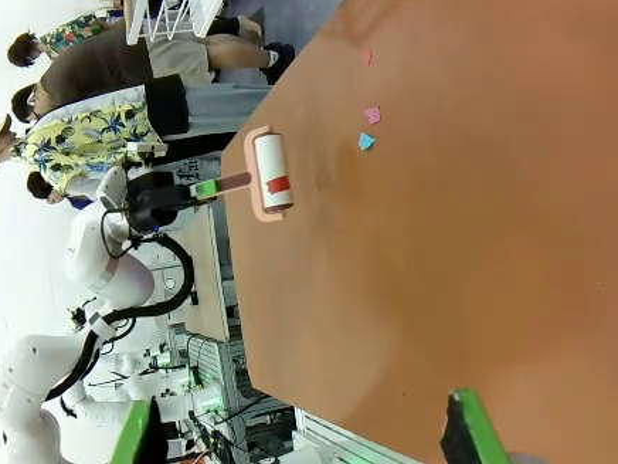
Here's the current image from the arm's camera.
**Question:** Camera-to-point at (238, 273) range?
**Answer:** Depth: 50.6 inches.

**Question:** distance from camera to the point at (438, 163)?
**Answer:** It's about 20.6 inches away.

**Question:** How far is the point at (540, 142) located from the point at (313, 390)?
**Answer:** Somewhere around 25.6 inches.

